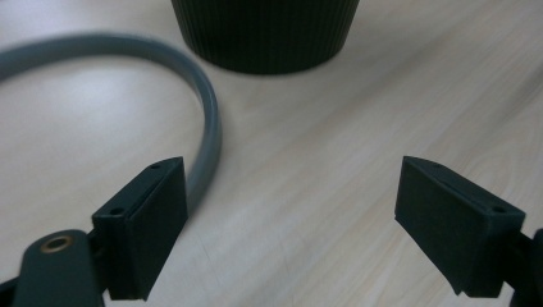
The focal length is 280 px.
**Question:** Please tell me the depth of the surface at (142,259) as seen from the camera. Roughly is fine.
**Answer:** 7 cm

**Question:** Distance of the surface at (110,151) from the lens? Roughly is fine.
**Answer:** 22 cm

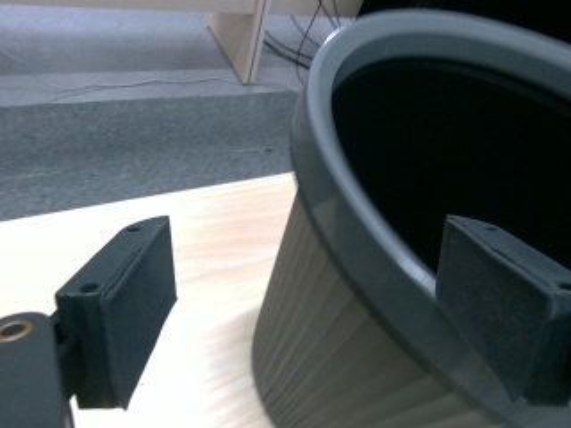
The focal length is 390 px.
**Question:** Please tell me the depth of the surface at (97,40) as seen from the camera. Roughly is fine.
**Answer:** 175 cm

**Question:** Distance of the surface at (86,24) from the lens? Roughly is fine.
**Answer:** 181 cm

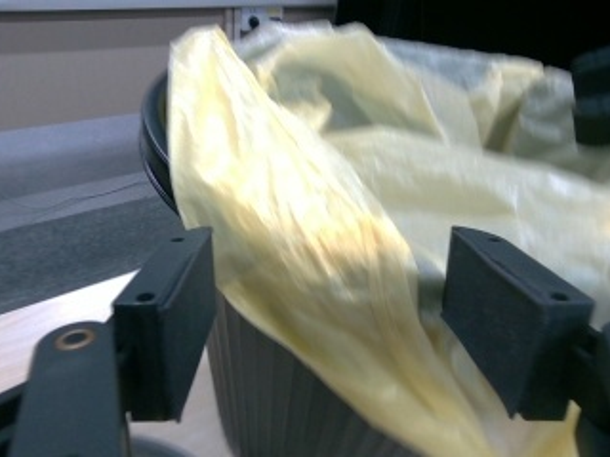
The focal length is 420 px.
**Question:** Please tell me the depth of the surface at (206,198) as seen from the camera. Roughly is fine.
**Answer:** 13 cm

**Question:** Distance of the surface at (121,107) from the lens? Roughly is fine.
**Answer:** 148 cm

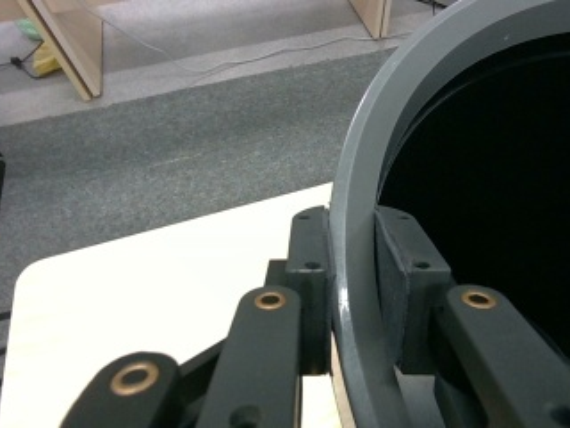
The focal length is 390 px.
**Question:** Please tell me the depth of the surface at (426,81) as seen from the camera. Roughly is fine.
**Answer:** 13 cm

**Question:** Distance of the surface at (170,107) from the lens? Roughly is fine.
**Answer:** 150 cm

